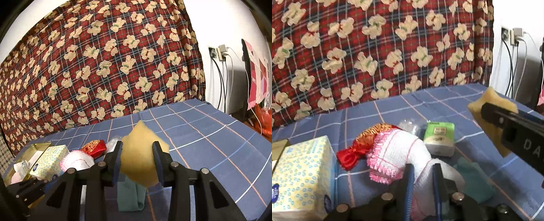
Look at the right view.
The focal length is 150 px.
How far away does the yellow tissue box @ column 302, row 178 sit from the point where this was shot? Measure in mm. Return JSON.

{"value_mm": 123}

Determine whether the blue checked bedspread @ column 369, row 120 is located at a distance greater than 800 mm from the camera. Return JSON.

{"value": false}

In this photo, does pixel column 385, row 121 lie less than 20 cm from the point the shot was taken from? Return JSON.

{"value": false}

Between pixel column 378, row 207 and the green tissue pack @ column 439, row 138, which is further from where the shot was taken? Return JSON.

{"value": "green tissue pack @ column 439, row 138"}

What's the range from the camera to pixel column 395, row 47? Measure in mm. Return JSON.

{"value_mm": 439}

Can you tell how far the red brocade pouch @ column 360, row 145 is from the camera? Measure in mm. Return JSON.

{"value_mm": 220}

